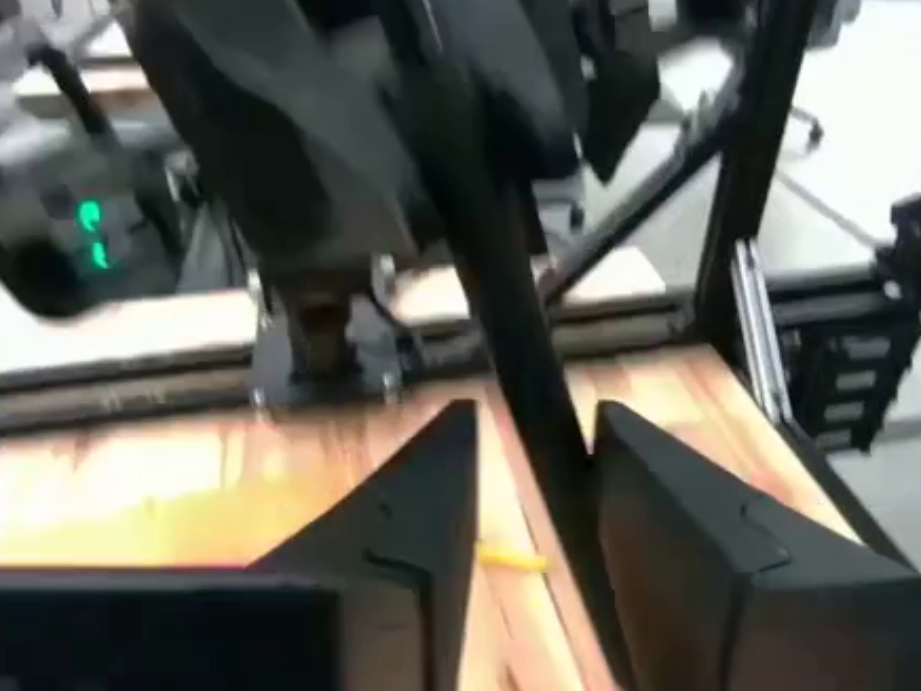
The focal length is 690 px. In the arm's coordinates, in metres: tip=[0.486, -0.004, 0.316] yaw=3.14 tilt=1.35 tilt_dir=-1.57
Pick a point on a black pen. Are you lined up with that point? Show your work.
Black pen: at (520, 356)
Spot straight below the gripper: (547, 435)
Error right in the image ≈ -0.005 m
Error up in the image ≈ 0.000 m
Image right, in the arm's axes = (cos(yaw), sin(yaw)) = (cos(3.14), sin(3.14)) = (-1.000, 0.002)
Image up, in the arm's axes = (-sin(yaw), cos(yaw)) = (-0.002, -1.000)
Move = error right × image right + error up × image up = -0.005 × (-1.000, 0.002) + 0.000 × (-0.002, -1.000) = (0.005, 0.000) m
Target = tip + move = (0.486, -0.004) + (0.005, 0.000) = (0.491, -0.004) m
Distance to move = √(0.005² + 0.000²) = 0.005 m
Lined up (within 0.02 m)? 0.005 < 0.02, so yes
